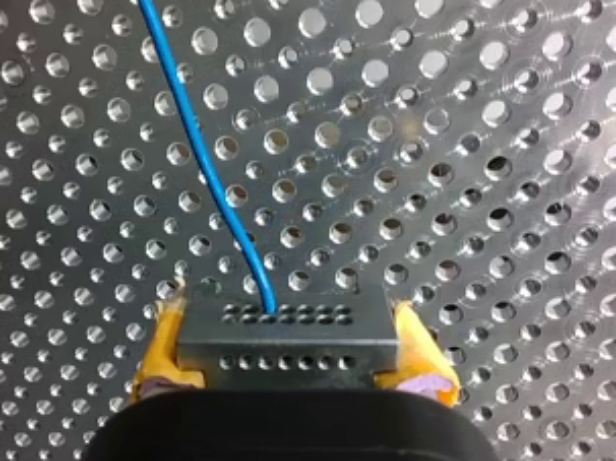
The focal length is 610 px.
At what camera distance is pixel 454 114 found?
22.4 centimetres

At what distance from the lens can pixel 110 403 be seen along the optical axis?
0.296 metres

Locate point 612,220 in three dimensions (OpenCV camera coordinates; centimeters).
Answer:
(11.2, -0.4, 23.2)

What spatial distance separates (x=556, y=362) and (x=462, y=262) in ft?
0.195

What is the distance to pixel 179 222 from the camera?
0.832 ft

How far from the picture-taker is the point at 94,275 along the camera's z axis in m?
0.270

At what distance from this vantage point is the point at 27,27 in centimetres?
23.0

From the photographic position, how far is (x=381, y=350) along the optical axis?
0.365 ft

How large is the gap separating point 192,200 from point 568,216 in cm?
14.6

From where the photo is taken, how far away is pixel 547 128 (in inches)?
8.74

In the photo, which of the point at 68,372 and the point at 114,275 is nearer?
the point at 114,275

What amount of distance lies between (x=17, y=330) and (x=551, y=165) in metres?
0.245

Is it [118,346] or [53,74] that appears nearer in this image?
[53,74]

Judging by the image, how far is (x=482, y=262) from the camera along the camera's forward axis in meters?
0.244

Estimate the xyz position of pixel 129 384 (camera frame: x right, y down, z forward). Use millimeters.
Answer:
(-87, 75, 293)

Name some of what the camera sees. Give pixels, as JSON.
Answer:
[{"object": "connector", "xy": [287, 338]}]

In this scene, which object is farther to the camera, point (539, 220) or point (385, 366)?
point (539, 220)
